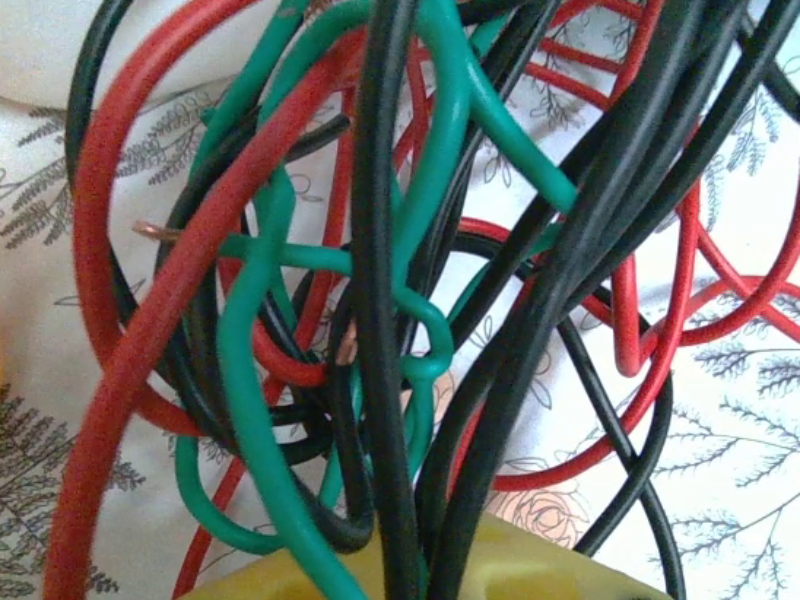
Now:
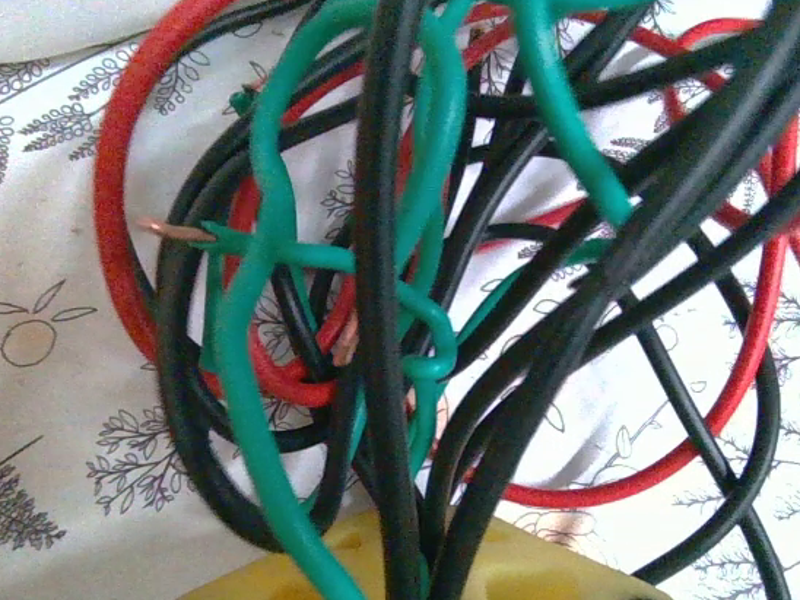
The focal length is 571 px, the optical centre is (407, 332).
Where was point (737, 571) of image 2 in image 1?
[700, 529]
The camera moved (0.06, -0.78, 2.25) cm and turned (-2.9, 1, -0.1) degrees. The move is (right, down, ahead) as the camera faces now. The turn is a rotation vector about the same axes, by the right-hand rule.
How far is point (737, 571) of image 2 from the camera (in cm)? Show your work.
Same point in image 1: (700, 529)
Lens distortion: small
Without the rotation = (700, 529) rotated by (2.9, -1, 0.1) degrees = (683, 496)
Parallax in y = 496 − 571 = -75 px
Pixels from centre = 496 − 332 = 164 px
Depth = (focal length × move down − pixels from centre × move ahead) ÷ parallax = (571 × (-0.78) − 164 × 2.25) ÷ (-75) = (-445.38 − 369) ÷ (-75) = -814.38 ÷ (-75) = 10.9 cm
